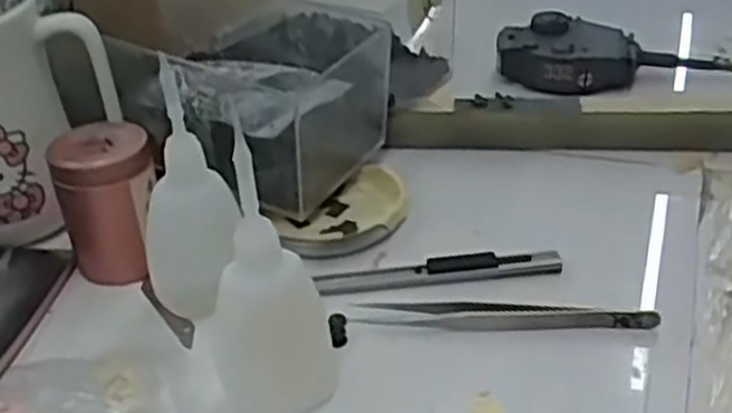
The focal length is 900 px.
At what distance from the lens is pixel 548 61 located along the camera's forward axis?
0.55 metres

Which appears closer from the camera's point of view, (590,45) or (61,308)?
(61,308)

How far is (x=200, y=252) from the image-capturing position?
0.38 m

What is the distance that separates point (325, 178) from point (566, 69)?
0.18m

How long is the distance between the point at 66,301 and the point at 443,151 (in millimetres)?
218

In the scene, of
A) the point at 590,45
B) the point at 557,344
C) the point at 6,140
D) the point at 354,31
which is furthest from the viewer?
the point at 590,45

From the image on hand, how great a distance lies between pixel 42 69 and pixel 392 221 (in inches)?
7.35

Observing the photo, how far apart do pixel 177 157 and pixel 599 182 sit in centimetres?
24.0

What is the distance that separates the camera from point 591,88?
1.834 feet

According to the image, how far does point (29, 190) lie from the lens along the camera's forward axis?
0.44 m

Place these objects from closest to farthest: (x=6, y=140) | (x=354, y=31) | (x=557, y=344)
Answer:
(x=557, y=344), (x=6, y=140), (x=354, y=31)

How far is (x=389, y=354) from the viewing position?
37.4 centimetres

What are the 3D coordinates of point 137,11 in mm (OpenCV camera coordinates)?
(-146, -125, 581)

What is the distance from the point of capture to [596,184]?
494 millimetres

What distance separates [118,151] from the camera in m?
0.41

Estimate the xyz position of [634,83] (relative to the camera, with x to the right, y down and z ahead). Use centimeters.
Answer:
(16.9, -7.8, 56.5)

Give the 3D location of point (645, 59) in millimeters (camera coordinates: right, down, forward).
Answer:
(177, -93, 566)

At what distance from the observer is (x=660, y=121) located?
0.49 metres

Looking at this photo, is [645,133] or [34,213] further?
[645,133]

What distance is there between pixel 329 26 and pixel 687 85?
24.5cm

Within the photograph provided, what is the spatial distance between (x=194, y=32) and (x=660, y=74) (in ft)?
0.99

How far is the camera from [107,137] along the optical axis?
41.1cm

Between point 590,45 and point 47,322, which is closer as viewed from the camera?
point 47,322
